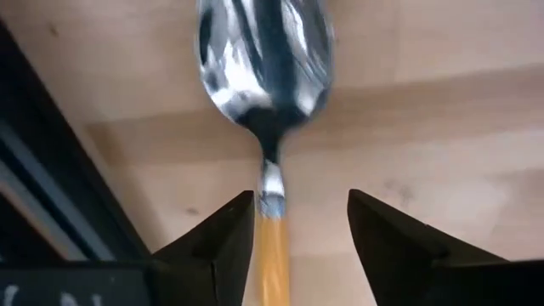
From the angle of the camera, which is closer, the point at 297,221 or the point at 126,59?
the point at 126,59

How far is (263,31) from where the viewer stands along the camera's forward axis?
0.08 metres

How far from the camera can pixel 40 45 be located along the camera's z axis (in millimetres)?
92

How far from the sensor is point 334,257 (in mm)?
157

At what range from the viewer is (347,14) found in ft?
0.28

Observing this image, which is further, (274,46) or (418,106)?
(418,106)

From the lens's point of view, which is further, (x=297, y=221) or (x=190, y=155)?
(x=297, y=221)

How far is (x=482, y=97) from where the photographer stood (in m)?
0.10

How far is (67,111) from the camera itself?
10.6cm

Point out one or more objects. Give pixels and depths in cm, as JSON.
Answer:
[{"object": "spoon", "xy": [264, 59], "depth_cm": 8.4}]

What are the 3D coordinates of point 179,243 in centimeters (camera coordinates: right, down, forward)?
(-2.2, 2.0, 6.3)

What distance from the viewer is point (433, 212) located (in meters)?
0.14

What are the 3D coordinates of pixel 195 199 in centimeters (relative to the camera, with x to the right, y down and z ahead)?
(-3.8, 2.1, 13.2)

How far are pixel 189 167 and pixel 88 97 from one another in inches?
1.82

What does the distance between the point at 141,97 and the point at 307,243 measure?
0.11 meters

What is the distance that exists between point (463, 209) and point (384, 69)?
0.09 meters

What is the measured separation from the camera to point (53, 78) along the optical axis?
0.324 ft

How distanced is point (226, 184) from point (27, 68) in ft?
0.27
